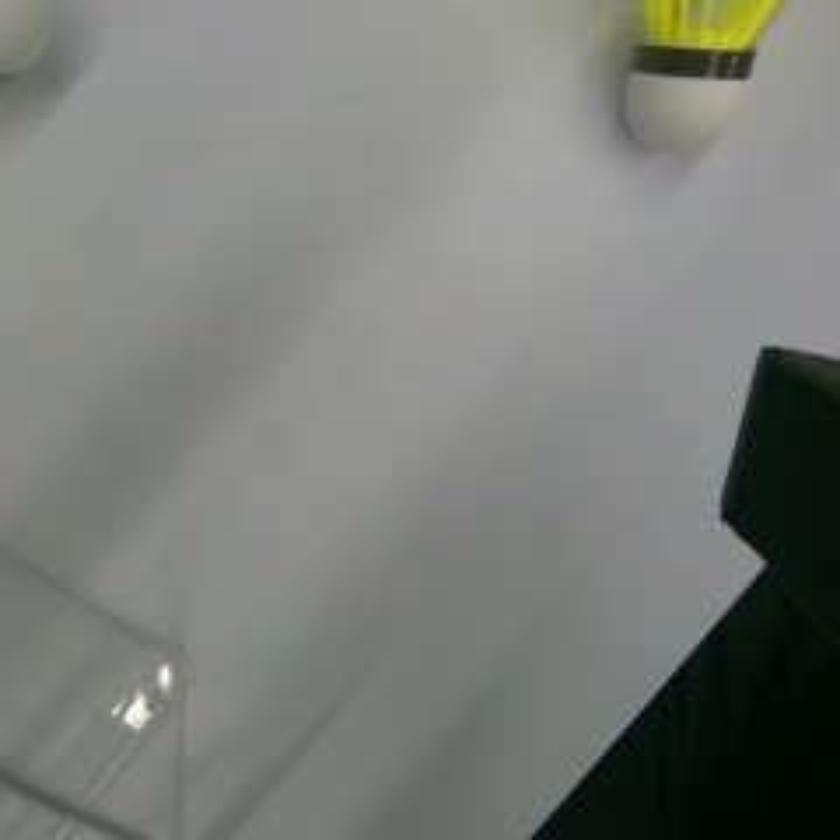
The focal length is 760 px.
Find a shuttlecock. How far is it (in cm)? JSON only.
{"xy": [694, 54], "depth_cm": 16.8}
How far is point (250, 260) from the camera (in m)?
0.187
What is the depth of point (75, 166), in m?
0.176
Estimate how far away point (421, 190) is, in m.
0.190
